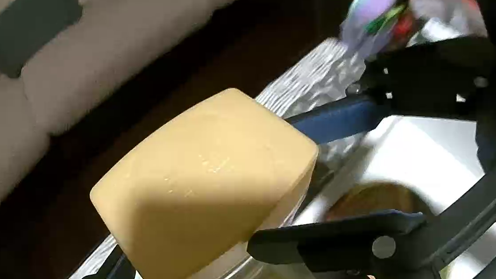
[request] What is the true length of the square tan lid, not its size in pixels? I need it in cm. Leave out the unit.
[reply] 9.4
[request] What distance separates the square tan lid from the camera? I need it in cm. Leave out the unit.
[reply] 11.5
